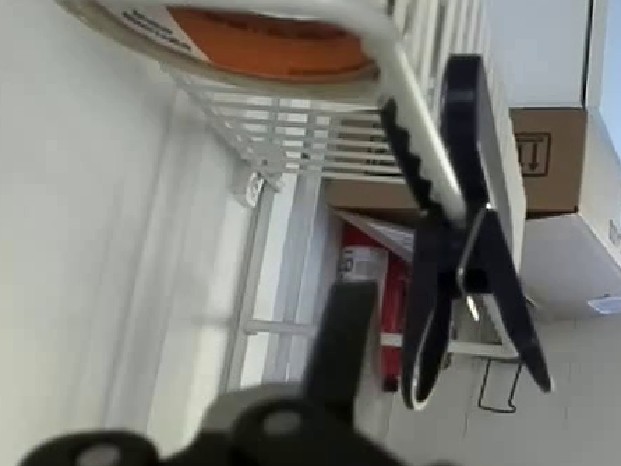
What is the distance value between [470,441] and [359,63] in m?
1.32

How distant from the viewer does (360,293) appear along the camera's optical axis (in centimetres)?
15.1

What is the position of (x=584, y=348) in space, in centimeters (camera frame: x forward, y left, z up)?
(148.1, -40.5, -17.2)

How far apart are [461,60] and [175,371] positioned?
213 mm

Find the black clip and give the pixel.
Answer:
[480, 240]

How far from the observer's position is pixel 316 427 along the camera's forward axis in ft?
0.38

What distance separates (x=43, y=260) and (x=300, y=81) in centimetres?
9.3

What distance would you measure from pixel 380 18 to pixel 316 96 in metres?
0.13

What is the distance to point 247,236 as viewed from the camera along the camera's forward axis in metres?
0.41

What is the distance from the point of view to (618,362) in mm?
1456

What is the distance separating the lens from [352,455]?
10.9 centimetres

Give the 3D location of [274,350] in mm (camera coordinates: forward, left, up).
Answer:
(430, 14, -48)

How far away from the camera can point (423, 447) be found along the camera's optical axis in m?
1.52

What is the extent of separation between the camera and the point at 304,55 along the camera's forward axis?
25.8cm

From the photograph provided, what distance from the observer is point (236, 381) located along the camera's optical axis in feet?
1.34
